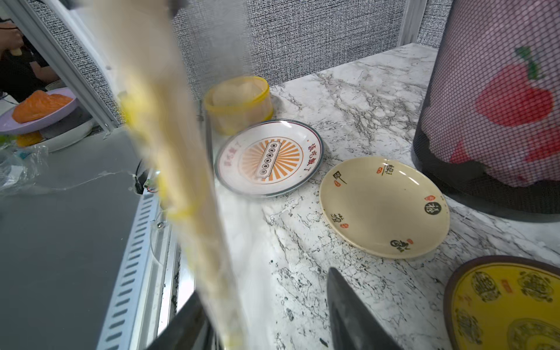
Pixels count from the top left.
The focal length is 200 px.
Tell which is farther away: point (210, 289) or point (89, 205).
point (89, 205)

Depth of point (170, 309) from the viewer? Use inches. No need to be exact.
9 in

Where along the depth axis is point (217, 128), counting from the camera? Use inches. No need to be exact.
19 in

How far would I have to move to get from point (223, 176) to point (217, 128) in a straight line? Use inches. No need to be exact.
7 in

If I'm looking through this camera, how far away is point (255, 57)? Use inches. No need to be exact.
25 in

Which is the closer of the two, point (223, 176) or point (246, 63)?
point (223, 176)

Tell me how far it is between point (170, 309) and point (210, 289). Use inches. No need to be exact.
9 in

